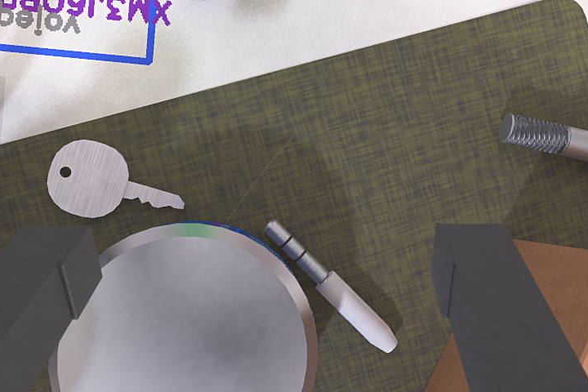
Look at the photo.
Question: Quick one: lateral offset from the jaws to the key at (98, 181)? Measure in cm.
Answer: Left: 6.8 cm

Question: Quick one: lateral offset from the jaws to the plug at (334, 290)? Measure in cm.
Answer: Right: 1.8 cm

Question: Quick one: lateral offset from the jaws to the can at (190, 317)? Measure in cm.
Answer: Left: 2.8 cm

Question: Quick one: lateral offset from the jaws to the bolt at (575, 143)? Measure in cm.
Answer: Right: 11.0 cm

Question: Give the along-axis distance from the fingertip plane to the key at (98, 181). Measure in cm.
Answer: About 7.4 cm

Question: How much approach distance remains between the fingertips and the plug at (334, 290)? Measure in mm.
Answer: About 59 mm

